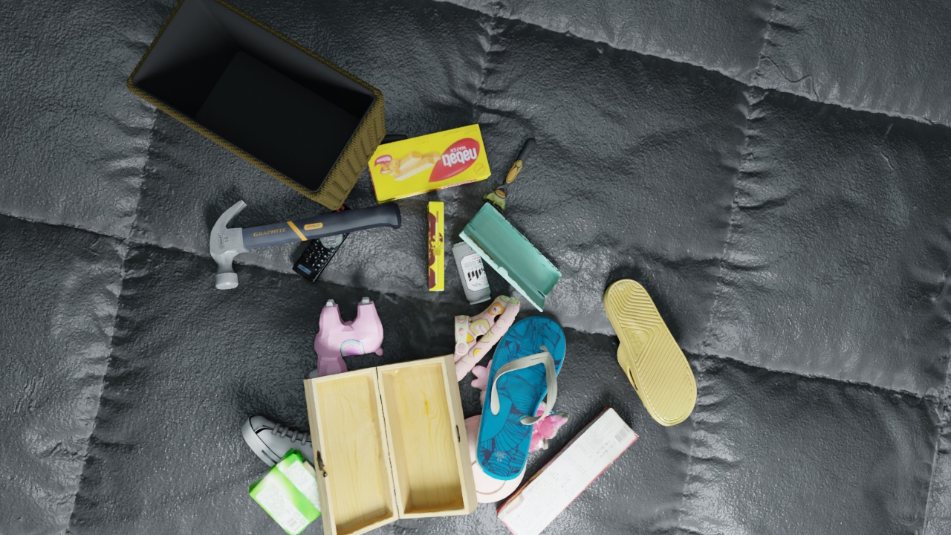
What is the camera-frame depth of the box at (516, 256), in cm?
115.0
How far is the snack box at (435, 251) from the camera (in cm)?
115.5
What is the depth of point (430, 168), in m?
1.14
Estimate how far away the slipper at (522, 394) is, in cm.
112.3
